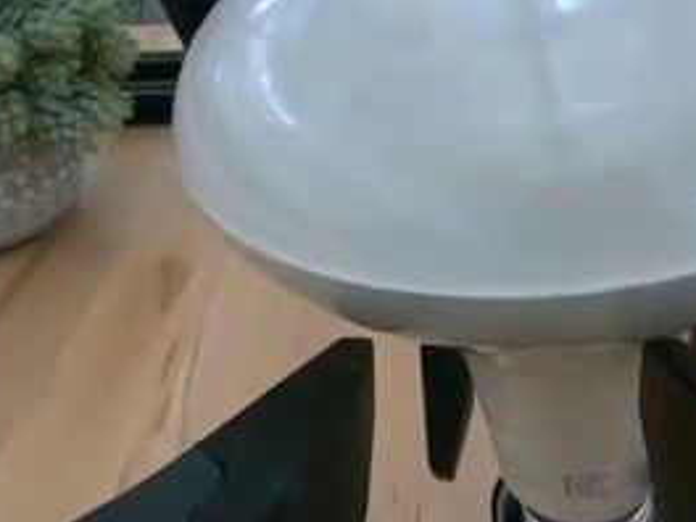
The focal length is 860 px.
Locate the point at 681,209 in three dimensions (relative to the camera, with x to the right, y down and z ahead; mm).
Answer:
(30, -5, 75)

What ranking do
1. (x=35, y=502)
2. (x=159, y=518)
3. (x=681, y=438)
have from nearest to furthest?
(x=159, y=518) < (x=681, y=438) < (x=35, y=502)

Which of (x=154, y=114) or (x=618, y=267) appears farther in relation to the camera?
(x=154, y=114)

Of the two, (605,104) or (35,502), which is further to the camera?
(35,502)

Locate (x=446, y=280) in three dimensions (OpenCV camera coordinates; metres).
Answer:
(0.009, 0.002, 0.079)

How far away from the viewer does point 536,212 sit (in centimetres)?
7.7

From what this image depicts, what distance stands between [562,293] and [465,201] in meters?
0.01

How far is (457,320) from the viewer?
8.1 cm

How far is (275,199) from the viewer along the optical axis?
0.285 ft

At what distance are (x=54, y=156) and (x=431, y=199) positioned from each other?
13.58 inches

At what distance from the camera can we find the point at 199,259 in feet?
1.30

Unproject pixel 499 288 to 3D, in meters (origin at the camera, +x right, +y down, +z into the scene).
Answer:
(0.014, 0.002, 0.077)

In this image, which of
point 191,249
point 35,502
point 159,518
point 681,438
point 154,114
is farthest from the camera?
point 154,114

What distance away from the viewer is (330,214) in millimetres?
84

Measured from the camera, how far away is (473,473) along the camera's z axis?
28.0 cm

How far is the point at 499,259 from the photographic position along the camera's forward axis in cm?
7.7

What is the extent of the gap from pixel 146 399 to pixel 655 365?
253 millimetres

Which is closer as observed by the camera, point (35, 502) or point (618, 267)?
point (618, 267)

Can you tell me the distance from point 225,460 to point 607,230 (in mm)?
39

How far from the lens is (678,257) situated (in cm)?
7.4

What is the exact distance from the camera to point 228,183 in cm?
9.0

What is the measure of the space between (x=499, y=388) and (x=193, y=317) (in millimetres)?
255
